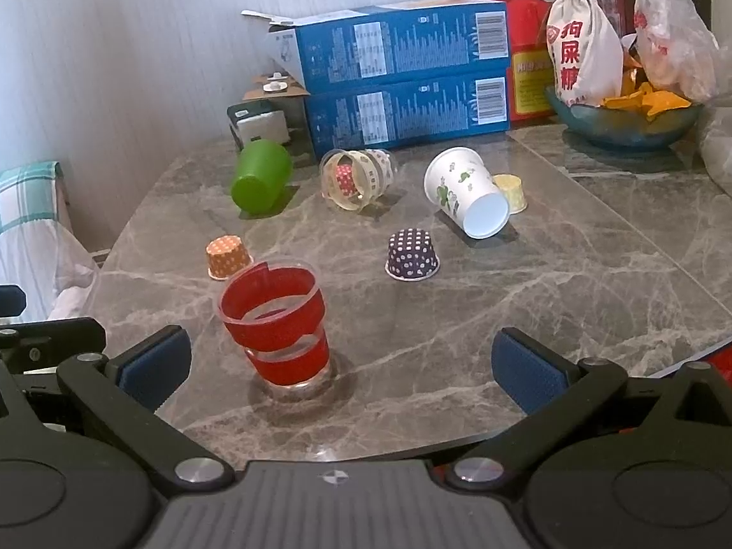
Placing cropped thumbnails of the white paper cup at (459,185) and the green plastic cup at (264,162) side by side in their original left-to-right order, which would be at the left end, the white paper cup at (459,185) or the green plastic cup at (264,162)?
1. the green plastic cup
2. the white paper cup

1. the green plastic cup

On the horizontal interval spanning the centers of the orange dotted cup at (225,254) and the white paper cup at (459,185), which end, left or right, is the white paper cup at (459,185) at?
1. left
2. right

2. right

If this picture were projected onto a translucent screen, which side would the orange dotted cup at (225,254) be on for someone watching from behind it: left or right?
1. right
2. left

1. right

